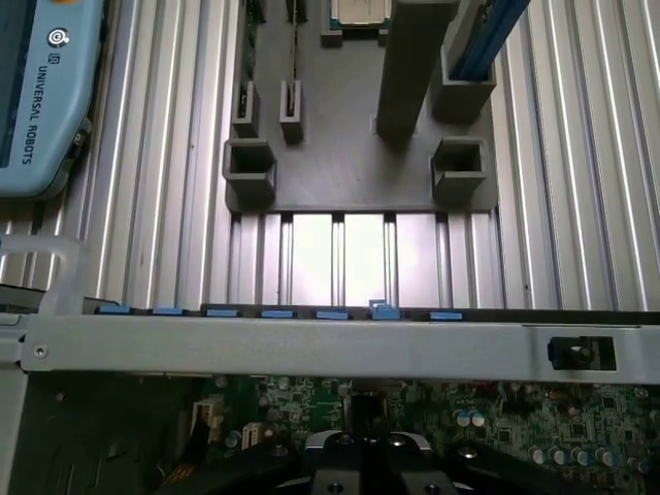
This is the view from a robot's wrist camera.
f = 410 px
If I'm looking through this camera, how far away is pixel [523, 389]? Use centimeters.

25.5 cm.

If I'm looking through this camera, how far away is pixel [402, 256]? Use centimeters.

30.5 cm.

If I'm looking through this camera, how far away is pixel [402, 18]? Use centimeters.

19.4 cm.

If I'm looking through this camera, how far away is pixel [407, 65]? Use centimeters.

23.2 cm.

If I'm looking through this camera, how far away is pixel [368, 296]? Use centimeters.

29.9 cm.

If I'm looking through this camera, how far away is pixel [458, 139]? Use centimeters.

27.5 cm.

